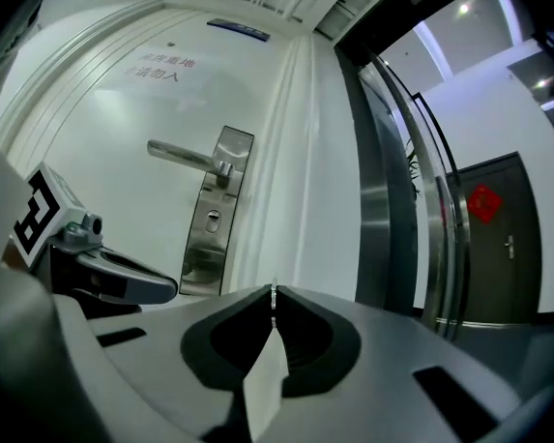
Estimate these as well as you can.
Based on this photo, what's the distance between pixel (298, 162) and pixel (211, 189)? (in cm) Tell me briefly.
Around 16.6 centimeters, point to point.

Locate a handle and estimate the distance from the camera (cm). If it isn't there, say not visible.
(186, 152), 16.8 centimeters

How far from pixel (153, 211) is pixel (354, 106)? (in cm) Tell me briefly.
About 67.3 centimeters.

